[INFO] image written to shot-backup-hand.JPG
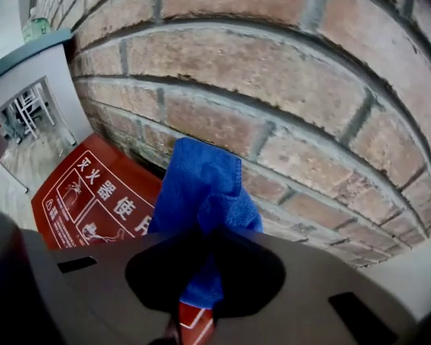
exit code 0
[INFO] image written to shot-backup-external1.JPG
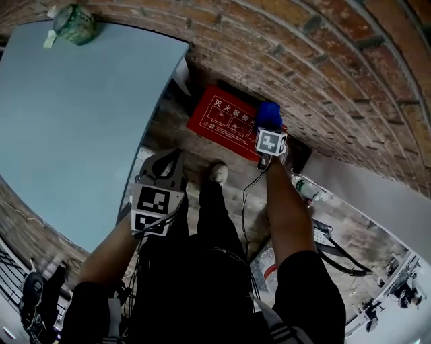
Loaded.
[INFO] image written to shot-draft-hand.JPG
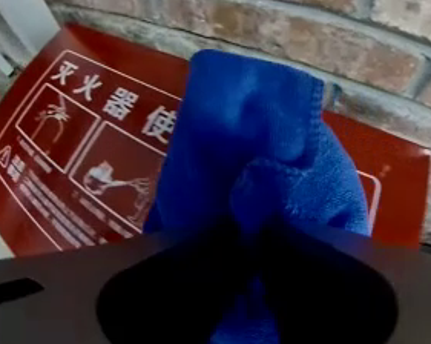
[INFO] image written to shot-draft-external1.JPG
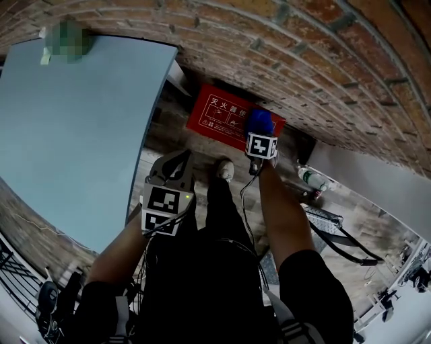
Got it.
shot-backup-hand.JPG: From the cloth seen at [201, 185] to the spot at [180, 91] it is 9.5 centimetres.
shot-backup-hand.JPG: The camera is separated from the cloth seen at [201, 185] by 10.8 centimetres.
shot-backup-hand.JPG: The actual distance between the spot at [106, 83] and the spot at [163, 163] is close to 17.7 centimetres.
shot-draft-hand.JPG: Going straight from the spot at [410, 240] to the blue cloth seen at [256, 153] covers 10.2 centimetres.
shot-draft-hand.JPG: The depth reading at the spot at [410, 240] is 10.9 centimetres.
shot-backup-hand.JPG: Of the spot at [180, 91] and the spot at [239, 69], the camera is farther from the spot at [180, 91].
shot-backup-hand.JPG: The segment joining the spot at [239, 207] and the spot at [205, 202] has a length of 3.2 centimetres.
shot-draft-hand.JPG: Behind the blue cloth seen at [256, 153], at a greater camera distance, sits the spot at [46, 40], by 16.0 centimetres.
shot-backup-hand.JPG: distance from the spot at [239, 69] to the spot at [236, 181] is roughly 9.3 centimetres
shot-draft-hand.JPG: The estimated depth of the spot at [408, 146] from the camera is 11.8 centimetres.
